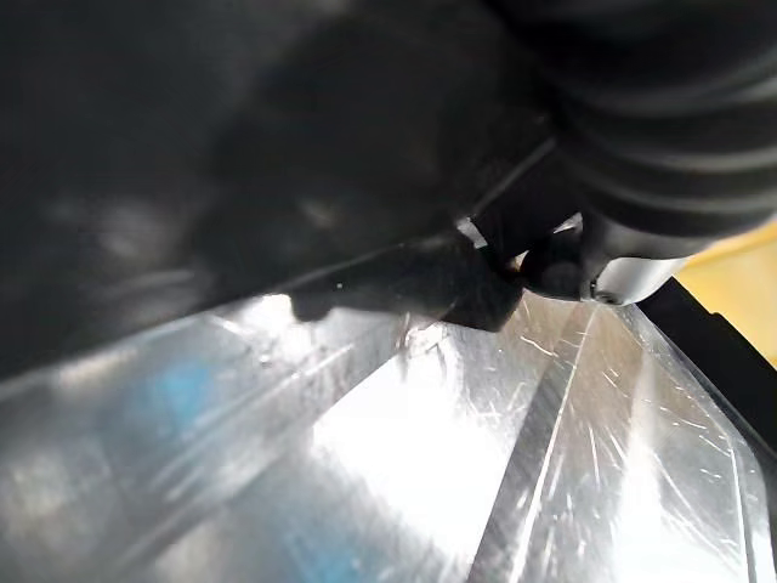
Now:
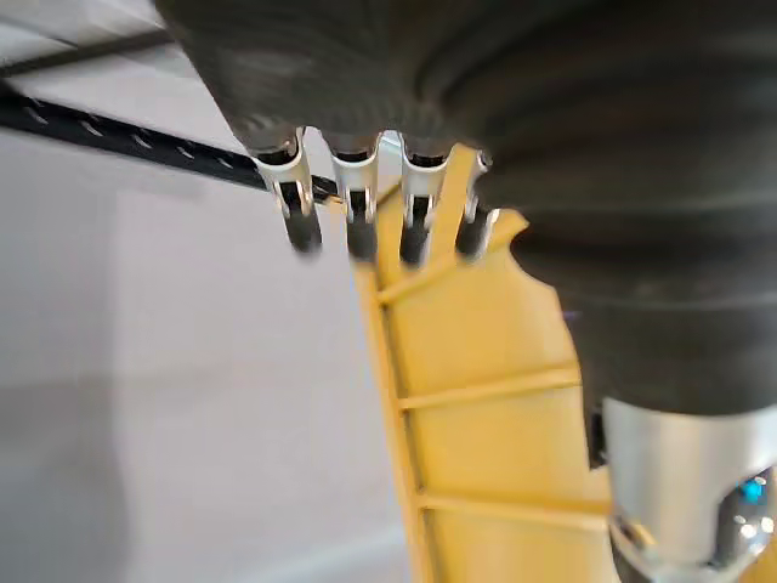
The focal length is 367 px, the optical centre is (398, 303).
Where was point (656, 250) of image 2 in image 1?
on the gripper
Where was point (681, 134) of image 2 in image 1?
on the gripper
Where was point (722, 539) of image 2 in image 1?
moved
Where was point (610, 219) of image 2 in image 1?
on the gripper
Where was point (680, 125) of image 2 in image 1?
on the gripper
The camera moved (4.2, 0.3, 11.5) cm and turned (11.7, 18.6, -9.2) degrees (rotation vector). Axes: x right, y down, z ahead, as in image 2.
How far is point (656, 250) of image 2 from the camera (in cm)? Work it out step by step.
Same point in image 1: it moves with the camera, so can't triangulate
Depth ≈ 5.3 cm
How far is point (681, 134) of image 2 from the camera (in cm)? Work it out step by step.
Same point in image 1: it moves with the camera, so can't triangulate
Depth ≈ 4.7 cm
